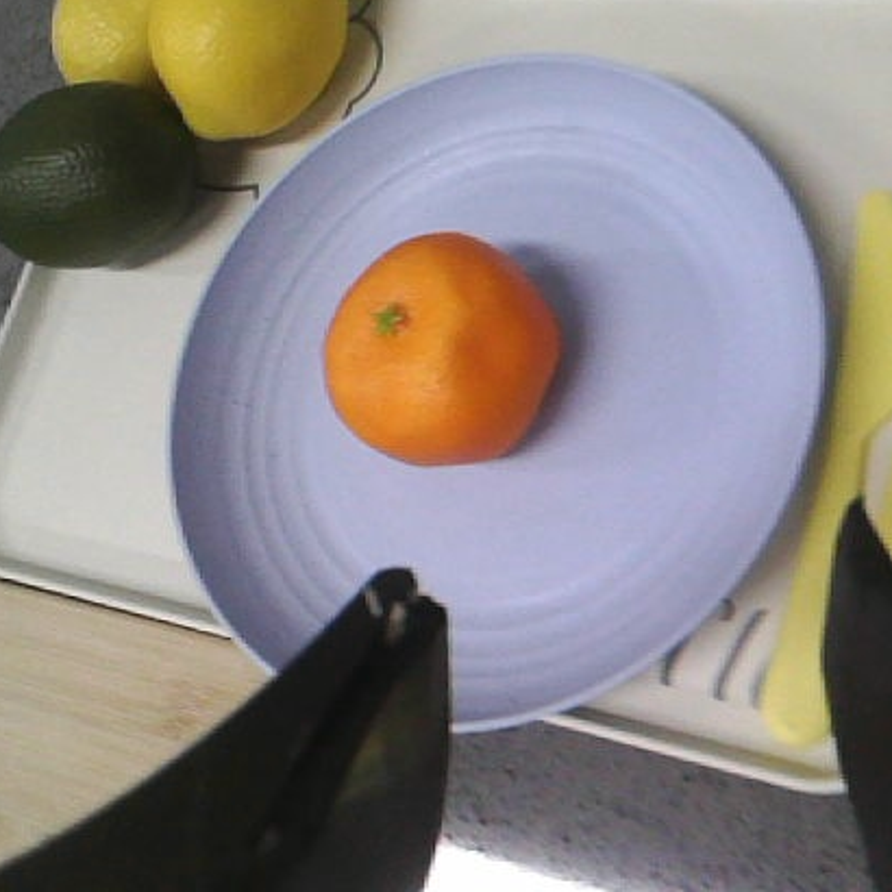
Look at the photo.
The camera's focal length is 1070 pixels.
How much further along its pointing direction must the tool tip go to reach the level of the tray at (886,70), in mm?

To be level with the tray at (886,70), the gripper must still advance 265 mm.

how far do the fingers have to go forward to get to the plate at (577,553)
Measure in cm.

For the fingertips to be even with the plate at (577,553), the arm must advance 19.5 cm.

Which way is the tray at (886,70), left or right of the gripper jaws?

Measured against the claw, the tray at (886,70) lies right.

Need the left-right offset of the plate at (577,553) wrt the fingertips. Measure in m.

The lateral move that lines the hand up with the plate at (577,553) is 0.014 m left.

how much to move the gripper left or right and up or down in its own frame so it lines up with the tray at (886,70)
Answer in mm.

The alignment correction needed for the tray at (886,70) in the end effector's frame is 87 mm right and 31 mm up.

